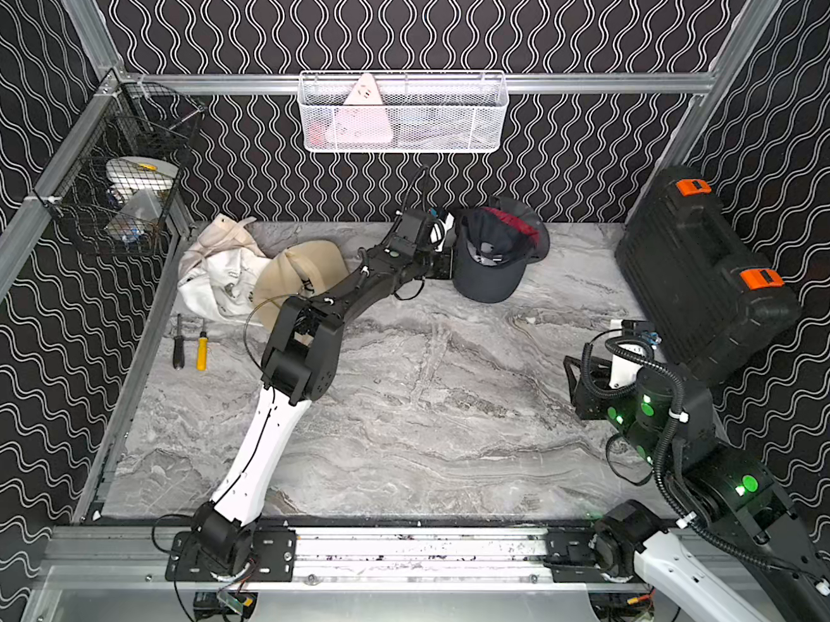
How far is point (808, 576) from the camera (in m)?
0.439
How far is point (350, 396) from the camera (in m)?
0.938
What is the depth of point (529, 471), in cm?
85.3
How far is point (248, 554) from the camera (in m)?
0.691
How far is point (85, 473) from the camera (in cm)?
88.2
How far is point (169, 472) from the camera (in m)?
0.845
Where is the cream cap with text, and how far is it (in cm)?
(223, 233), 115.2 cm
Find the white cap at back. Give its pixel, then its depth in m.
(223, 285), 1.047 m
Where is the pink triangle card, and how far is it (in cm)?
(362, 119), 88.4 cm
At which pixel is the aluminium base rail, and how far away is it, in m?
(357, 553), 0.773 m
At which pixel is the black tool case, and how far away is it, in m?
(682, 268), 0.891 m
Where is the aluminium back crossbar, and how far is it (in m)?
(128, 79), 0.927 m
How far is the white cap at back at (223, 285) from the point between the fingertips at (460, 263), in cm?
52.4
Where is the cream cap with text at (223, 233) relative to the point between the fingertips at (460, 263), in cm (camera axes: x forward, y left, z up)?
12.3, 55.8, 7.7
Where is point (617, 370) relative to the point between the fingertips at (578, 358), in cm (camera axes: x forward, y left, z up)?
-8.4, -1.7, -0.1
